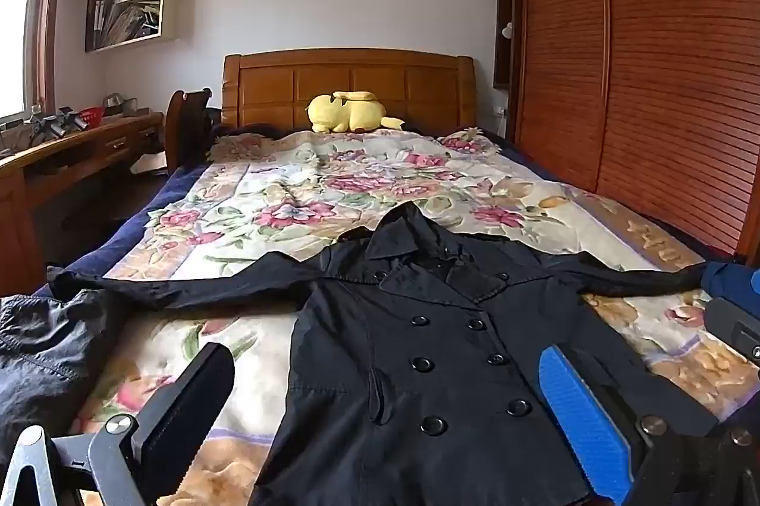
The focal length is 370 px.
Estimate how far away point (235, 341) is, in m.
0.441
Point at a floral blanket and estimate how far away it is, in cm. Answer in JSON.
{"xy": [294, 193], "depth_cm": 103.1}
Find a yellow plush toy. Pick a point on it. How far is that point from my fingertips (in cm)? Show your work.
Where the fingertips would meet: pixel (384, 341), depth ~ 13.1 cm
Yellow plush toy: pixel (336, 113), depth ~ 161.7 cm
Forward = object depth - fingertip depth = 161.7 - 13.1 = 148.6 cm
Right of the fingertips ~ -22.3 cm
Down from the fingertips ~ -64.8 cm
Total distance = sqrt(forward**2 + right**2 + down**2) = sqrt(148.6**2 + (-22.3)**2 + (-64.8)**2) = 163.6 cm
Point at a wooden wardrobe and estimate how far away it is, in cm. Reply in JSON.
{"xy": [667, 88], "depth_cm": 74.8}
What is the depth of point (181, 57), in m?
1.652
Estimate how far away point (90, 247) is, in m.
1.041
